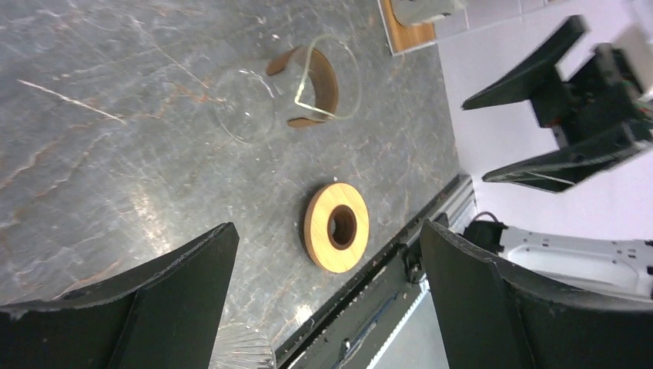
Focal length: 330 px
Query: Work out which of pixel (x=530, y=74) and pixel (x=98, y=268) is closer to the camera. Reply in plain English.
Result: The nearer one is pixel (x=98, y=268).
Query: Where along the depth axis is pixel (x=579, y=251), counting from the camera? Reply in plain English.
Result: Looks like 497 millimeters.
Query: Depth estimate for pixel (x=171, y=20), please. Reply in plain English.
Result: About 313 millimeters.
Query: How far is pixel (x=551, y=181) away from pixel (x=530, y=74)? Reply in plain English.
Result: Straight line: 108 millimeters.
